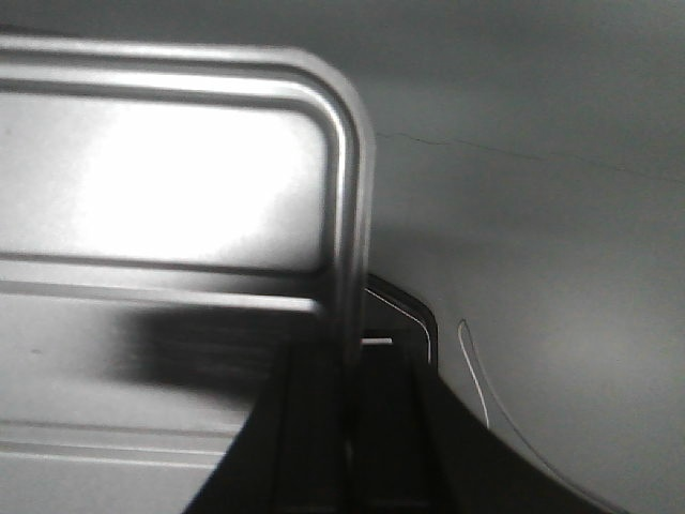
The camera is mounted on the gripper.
Operator: Figure out the depth difference between the point at (x=34, y=447) and the closer point at (x=361, y=396)
Robot: About 2.8 centimetres
Operator: Figure out the depth difference between the point at (x=563, y=133) and the closer point at (x=343, y=457)
Robot: About 84.0 centimetres
Operator: The point at (x=563, y=133) and the point at (x=150, y=218): distance?
Robot: About 92.6 centimetres
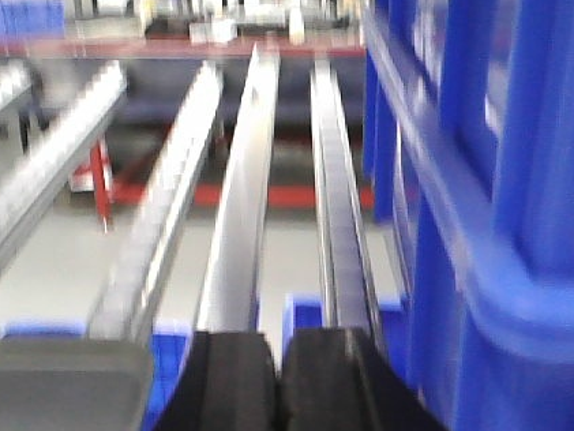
Operator: Figure out the depth difference between the point at (x=153, y=186) and the closer point at (x=212, y=358)
Robot: About 63.5 centimetres
Operator: The point at (x=383, y=167) and the point at (x=536, y=141): distance?
Robot: About 45.8 centimetres
